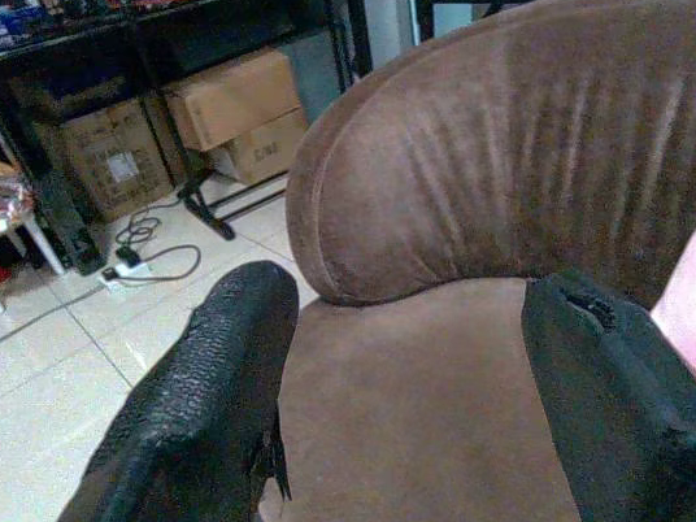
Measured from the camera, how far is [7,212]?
1564 millimetres

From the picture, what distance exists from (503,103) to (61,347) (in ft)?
4.343

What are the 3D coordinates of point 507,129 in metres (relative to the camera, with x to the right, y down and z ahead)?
(0.213, -0.175, 0.696)

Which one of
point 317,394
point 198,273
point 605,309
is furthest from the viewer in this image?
point 198,273

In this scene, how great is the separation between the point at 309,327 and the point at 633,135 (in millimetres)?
486

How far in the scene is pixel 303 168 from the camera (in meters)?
0.734

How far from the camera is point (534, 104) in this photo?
67.8 centimetres

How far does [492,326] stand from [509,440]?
18.3 cm

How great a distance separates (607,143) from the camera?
2.079 ft

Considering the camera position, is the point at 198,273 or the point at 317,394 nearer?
the point at 317,394

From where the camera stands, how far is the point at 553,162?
26.59 inches

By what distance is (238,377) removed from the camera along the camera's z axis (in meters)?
0.069

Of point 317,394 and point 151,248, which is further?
point 151,248

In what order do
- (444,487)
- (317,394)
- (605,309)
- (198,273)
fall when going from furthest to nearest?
(198,273) > (317,394) > (444,487) > (605,309)

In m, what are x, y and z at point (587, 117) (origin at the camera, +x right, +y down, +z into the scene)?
(0.298, -0.178, 0.644)

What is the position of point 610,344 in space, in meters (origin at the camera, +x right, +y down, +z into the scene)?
(0.035, 0.011, 0.070)

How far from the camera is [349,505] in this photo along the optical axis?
0.513 meters

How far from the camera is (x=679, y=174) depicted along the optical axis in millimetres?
588

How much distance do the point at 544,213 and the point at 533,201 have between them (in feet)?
0.072

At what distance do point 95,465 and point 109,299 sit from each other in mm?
1692

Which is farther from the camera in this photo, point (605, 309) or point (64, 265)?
point (64, 265)

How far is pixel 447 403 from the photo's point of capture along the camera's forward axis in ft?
1.884

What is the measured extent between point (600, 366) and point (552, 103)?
674 millimetres
